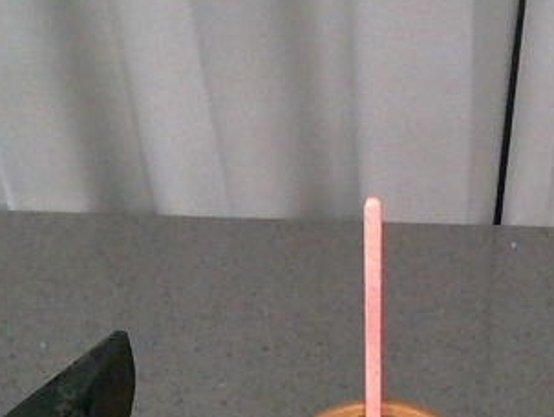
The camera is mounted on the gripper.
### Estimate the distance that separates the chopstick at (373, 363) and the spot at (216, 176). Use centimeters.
39.9 centimetres.

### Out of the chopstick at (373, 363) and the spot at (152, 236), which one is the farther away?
The spot at (152, 236).

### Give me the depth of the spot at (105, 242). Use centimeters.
66.1 centimetres.

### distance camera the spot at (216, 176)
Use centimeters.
66.3 centimetres.

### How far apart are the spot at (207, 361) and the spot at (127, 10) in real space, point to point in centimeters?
28.9 centimetres.

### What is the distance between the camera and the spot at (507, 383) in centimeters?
47.5 centimetres.

